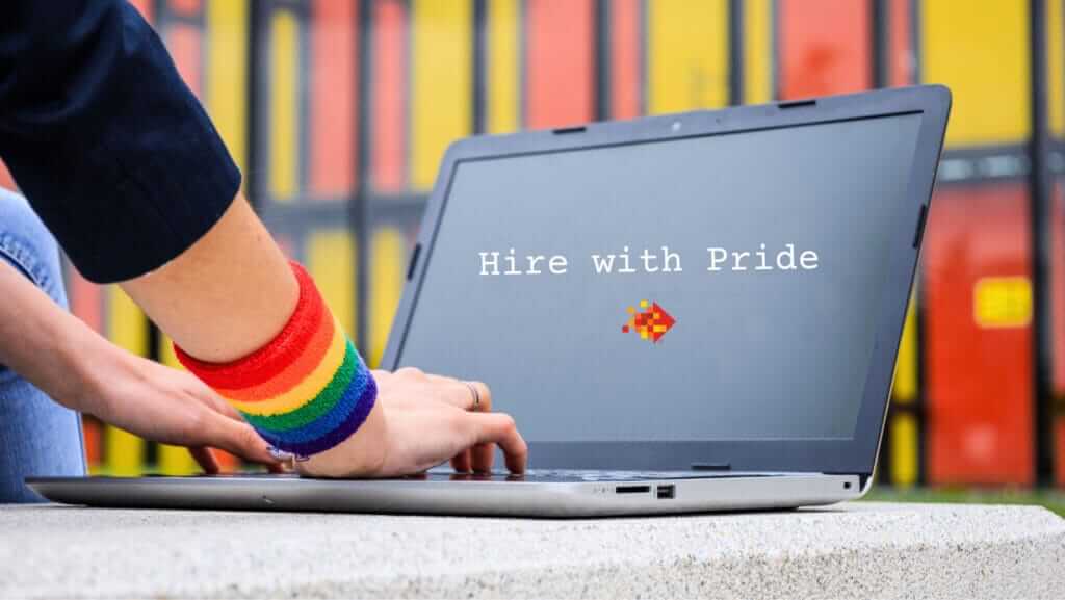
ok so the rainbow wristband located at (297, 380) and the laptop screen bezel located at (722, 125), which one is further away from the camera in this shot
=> The laptop screen bezel.
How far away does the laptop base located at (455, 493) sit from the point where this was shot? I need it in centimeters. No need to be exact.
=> About 94 cm.
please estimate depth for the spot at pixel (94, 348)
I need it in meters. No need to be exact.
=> About 1.26 m.
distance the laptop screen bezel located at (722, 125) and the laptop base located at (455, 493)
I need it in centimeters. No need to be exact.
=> About 52 cm.
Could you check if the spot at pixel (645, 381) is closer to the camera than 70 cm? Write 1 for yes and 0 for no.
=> 0
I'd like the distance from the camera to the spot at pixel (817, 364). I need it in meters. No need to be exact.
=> About 1.24 m.
